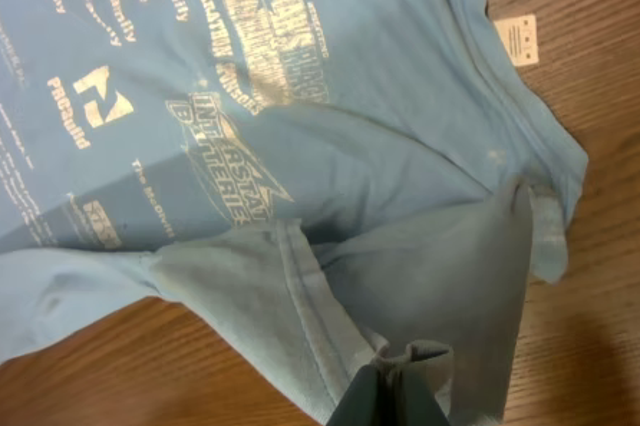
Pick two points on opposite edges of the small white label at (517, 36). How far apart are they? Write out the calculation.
Actual size ~ 2.6 cm
Opposite edges: (514, 17), (522, 65)
Apparent size = sqrt((522 - 514)**2 + (65 - 17)**2) = 49 px
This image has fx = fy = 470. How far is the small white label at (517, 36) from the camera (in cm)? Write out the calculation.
Depth = focal length * actual size / apparent size = 470 * 2.6 / 49 = 24.9 cm
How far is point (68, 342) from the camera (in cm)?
41.9
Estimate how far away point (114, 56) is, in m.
0.33
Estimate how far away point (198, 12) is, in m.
0.30
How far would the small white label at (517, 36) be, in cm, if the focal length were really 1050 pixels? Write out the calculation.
Depth = focal length * actual size / apparent size = 1050 * 2.6 / 49 = 55.7 cm
